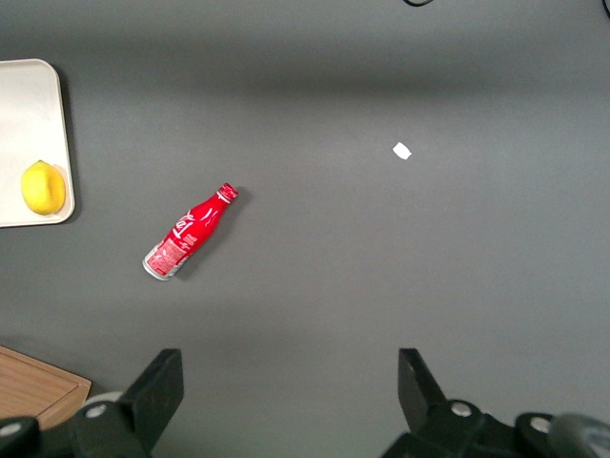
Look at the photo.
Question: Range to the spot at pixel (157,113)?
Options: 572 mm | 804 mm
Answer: 572 mm

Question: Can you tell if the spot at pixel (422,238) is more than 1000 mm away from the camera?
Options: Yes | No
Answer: No

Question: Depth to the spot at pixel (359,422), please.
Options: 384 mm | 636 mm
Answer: 636 mm

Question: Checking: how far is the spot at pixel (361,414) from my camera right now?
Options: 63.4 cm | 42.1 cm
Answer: 63.4 cm

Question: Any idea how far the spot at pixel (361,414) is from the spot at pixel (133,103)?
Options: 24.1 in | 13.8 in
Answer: 24.1 in

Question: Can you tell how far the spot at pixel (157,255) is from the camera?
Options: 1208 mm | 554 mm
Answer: 554 mm

